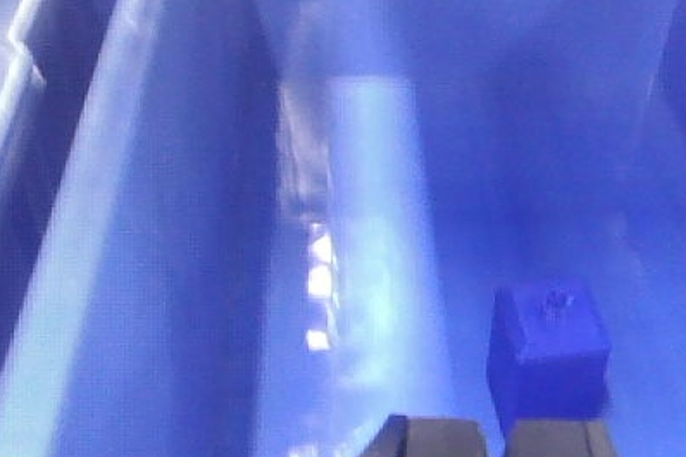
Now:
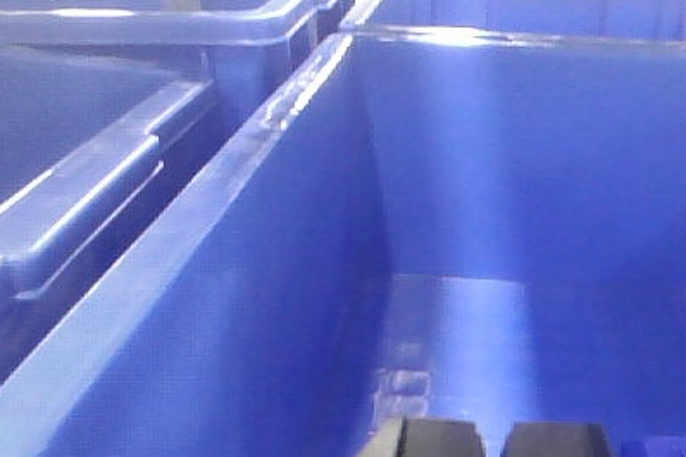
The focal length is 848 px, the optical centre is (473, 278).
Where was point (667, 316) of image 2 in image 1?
[544, 109]
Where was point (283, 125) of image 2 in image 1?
[153, 19]
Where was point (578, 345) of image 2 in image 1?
[463, 151]
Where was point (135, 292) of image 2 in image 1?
[69, 288]
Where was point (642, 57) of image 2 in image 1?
out of view
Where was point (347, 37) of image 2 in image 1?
out of view
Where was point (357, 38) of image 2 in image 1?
out of view
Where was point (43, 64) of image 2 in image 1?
out of view
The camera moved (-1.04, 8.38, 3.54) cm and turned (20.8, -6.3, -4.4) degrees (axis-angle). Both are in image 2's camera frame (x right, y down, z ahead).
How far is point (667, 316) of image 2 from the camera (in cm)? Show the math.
Same point in image 1: (544, 109)
Lens distortion: small
With the camera's turn undone = (544, 109) rotated by (-20.8, 6.3, 4.4) degrees = (641, 430)
Parallax in y = 430 − 316 = 114 px
Pixels from centre = 430 − 278 = 152 px
Depth = (focal length × move down − pixels from centre × move ahead) ÷ parallax = (848 × 8.38 − 152 × 3.54) ÷ 114 = (7106.24 − 538.08) ÷ 114 = 6568.16 ÷ 114 = 57.6 cm
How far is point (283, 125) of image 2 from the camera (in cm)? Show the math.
Same point in image 1: (153, 19)
Lens distortion: small
With the camera's turn undone = (153, 19) rotated by (-20.8, 6.3, 4.4) degrees = (276, 319)
Parallax in y = 319 − 125 = 194 px
Pixels from centre = 319 − 278 = 41 px
Depth = (focal length × move down − pixels from centre × move ahead) ÷ parallax = (848 × 8.38 − 41 × 3.54) ÷ 194 = (7106.24 − 145.14) ÷ 194 = 6961.1 ÷ 194 = 35.9 cm
